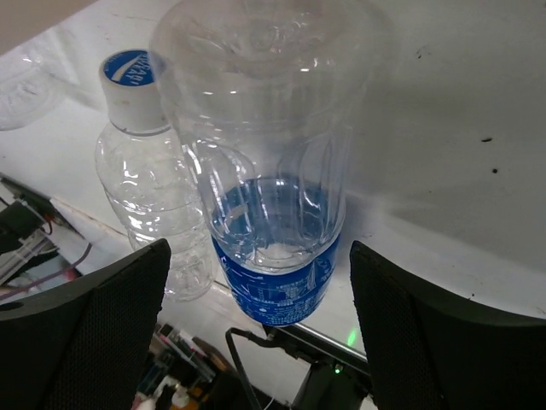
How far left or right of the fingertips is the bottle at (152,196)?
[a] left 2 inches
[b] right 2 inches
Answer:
a
